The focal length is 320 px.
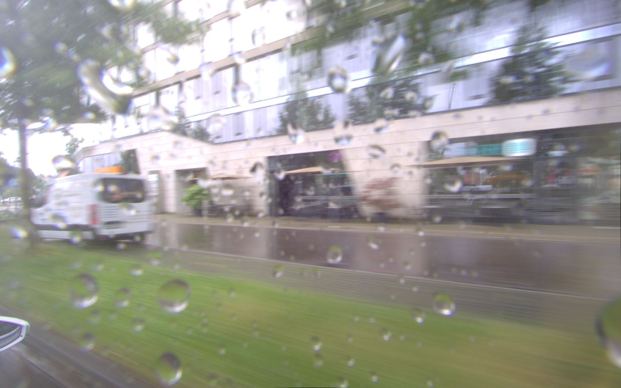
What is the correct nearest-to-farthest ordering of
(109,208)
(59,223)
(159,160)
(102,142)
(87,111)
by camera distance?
(87,111), (109,208), (59,223), (159,160), (102,142)

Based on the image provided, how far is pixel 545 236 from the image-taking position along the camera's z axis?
33.7 ft

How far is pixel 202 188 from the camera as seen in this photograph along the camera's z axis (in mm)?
22510

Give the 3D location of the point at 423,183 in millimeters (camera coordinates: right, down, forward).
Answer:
(5420, -739, 15241)

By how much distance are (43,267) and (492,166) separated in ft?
50.4

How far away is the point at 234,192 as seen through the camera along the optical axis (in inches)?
865

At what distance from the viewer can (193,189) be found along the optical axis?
22467 millimetres

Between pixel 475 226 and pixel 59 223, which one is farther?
pixel 475 226

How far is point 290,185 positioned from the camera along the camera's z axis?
23.5 metres

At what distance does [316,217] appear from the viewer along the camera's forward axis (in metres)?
16.9

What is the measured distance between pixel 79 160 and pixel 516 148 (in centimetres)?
3992

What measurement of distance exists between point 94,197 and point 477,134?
1469 centimetres

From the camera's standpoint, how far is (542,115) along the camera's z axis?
1267 centimetres

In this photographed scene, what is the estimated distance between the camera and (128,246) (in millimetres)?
10501

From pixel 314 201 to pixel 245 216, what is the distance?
4901mm

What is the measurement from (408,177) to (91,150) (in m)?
32.7

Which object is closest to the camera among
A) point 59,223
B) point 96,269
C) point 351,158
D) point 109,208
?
point 96,269

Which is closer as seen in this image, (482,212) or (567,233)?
(567,233)

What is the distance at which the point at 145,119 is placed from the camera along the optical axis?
8639 mm

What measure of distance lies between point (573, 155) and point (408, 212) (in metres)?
6.71

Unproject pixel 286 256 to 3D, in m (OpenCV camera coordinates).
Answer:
(-0.66, 1.47, 8.65)

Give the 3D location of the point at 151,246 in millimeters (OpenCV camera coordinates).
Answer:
(-5265, 1486, 10476)

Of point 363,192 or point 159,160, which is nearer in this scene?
point 363,192
